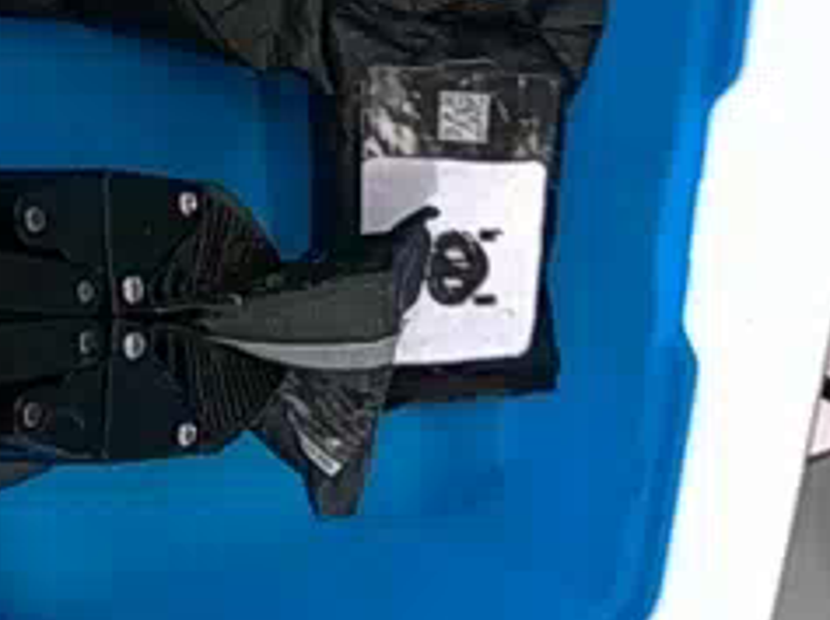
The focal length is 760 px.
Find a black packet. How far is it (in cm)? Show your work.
Pixel: (460, 54)
Endpoints: (327, 172), (553, 203)
Span in pixels = √((553 - 327)² + (203 - 172)²) = 228 px
Actual span ≈ 6.8 cm
Depth = focal length × actual span / span in pixels = 760 × 6.8 / 228 = 22.7 cm
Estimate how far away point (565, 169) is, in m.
0.254
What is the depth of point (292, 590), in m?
0.267
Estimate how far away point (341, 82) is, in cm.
20.3
